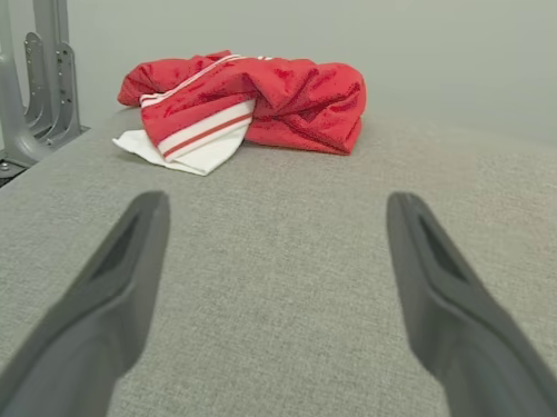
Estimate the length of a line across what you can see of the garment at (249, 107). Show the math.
Actual span ≈ 17.0 cm
Endpoints: (144, 122), (365, 92)
Apparent span = √((365 - 144)² + (122 - 92)²) = 223 px
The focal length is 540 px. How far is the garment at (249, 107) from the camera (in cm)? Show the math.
Depth = focal length · actual span / apparent span = 540 · 17.0 / 223 = 41.2 cm
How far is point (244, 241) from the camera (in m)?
0.316
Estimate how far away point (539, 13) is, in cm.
67.8
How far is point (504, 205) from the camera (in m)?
0.374
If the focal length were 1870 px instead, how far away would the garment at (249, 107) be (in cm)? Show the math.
Depth = focal length · actual span / apparent span = 1870 · 17.0 / 223 = 142.6 cm
